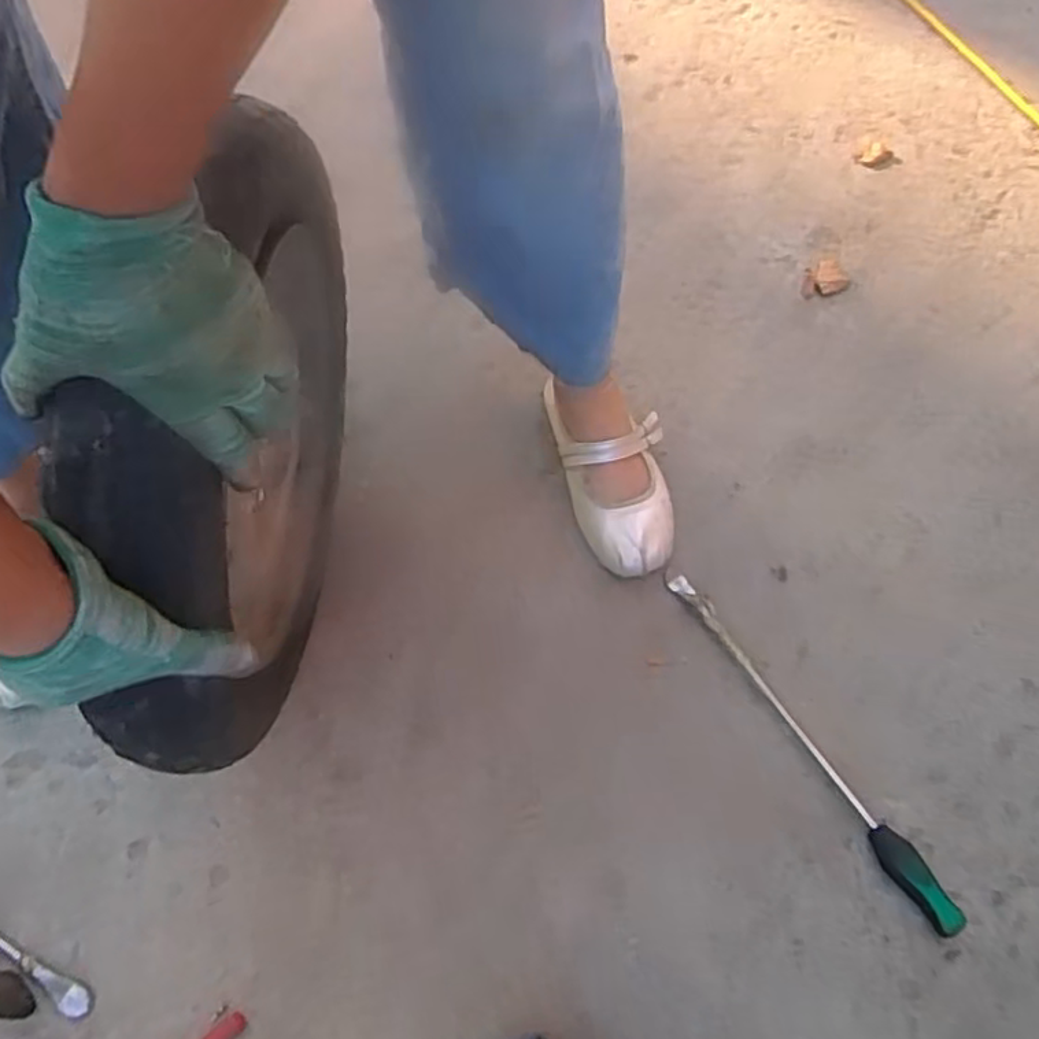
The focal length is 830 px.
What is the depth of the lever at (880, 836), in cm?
74.8
